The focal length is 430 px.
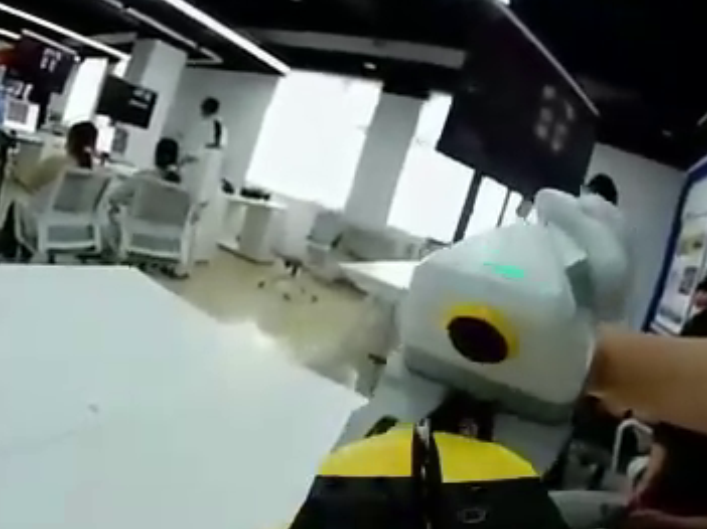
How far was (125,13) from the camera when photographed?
4.512 meters

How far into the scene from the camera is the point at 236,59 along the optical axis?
223.37 inches

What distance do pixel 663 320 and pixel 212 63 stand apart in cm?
694.1

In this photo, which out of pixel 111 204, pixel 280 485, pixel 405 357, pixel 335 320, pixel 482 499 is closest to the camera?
pixel 482 499

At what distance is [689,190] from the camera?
3.373 meters

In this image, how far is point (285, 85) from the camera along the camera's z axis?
218.29 inches

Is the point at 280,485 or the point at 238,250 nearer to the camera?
the point at 280,485

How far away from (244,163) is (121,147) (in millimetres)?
2421

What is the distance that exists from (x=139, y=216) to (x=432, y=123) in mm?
3545

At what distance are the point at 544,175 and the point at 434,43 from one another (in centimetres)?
367.9

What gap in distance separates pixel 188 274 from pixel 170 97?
3642mm

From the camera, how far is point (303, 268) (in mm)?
4983

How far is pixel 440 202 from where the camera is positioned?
4894mm

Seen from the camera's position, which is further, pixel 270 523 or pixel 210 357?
pixel 210 357

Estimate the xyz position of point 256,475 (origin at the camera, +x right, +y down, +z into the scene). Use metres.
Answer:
(-0.141, 0.286, 0.521)

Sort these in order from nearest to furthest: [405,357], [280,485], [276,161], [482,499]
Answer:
[482,499] < [405,357] < [280,485] < [276,161]

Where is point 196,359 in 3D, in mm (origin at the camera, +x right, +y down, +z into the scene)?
(-318, 189, 800)

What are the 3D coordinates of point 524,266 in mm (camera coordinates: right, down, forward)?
(57, 1, 135)

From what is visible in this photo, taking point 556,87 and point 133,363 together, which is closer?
point 133,363

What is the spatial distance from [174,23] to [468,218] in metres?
5.631

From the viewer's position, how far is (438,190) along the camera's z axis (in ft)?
16.099

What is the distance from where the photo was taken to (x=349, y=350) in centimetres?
332.6

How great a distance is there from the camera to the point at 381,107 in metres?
5.142
